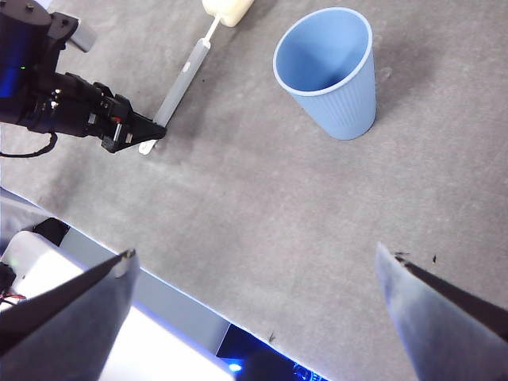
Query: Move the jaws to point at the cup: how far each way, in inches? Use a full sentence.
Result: To aim the arm at the cup, jog it 2.4 in right and 2.5 in up.
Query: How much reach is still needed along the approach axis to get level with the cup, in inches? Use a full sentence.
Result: Projected onto the approach axis, the distance from the fingertips to the cup comes to 10.1 in.
